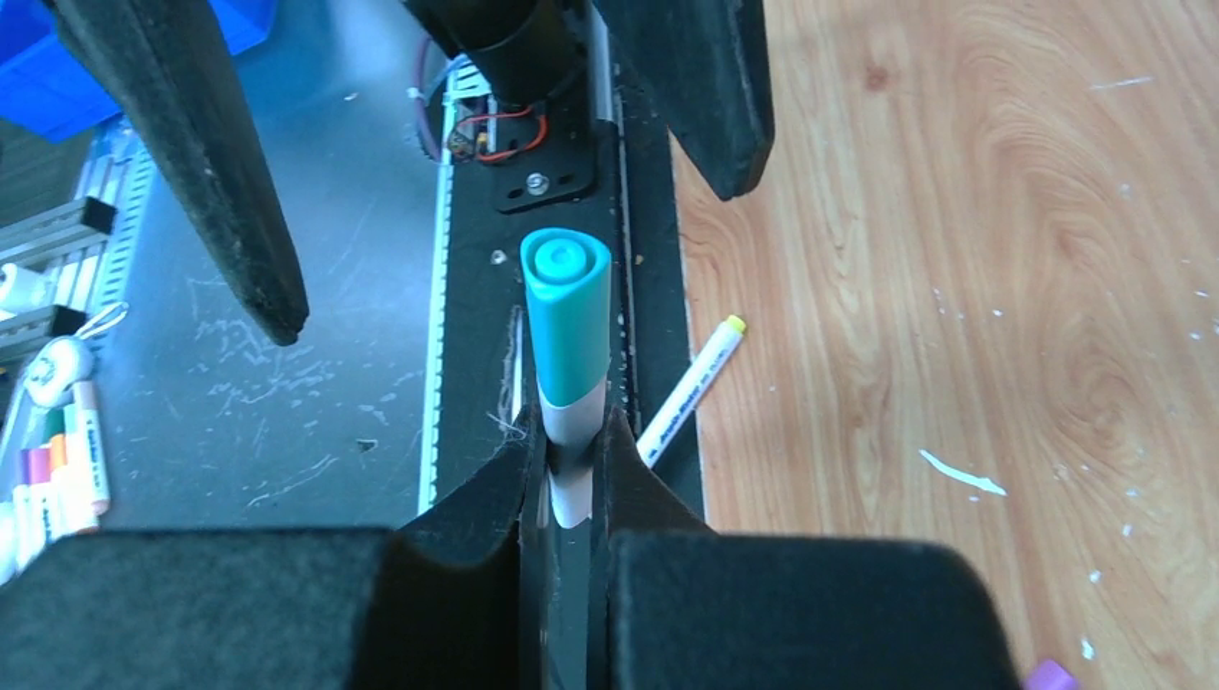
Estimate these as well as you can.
For my lab report, what is the width of the teal cap @ (565, 258)? Round it.
Answer:
1 cm
Can you tell how far the teal cap @ (565, 258) is from the camera?
a) 8 cm b) 11 cm
Answer:
a)
Looking at this photo, what's the depth of the white scrap @ (979, 482)?
a) 25 cm b) 240 cm c) 113 cm d) 53 cm
Answer:
a)
